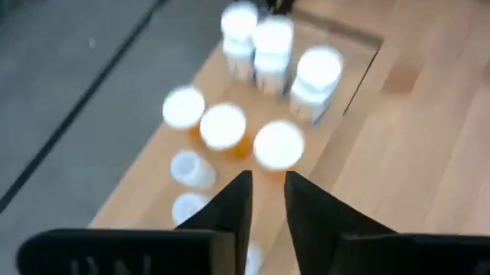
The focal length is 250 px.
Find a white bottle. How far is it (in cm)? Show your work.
Position in the image: (274, 30)
Edges: (255, 55), (291, 55)
Apparent span = 291 − 255 = 36 px
Actual span ≈ 3.8 cm
Distance = focal length × actual span / apparent span = 250 × 3.8 / 36 = 26.4 cm
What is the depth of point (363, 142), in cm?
43.0
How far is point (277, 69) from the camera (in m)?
0.267
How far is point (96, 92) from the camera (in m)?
1.508
